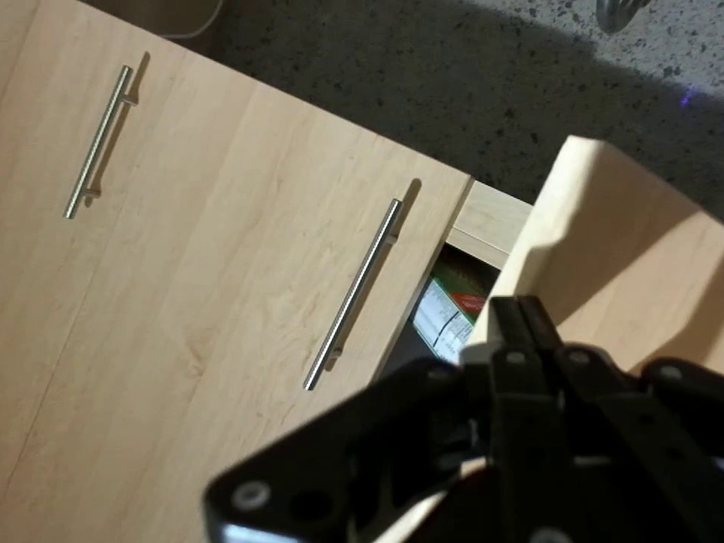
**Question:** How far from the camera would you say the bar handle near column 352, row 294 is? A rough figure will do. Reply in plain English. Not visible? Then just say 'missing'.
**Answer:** 54cm or so.

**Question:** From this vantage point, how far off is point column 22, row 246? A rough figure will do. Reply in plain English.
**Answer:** 79cm.

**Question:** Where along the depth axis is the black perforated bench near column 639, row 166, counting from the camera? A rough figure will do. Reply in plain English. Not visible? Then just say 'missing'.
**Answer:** missing

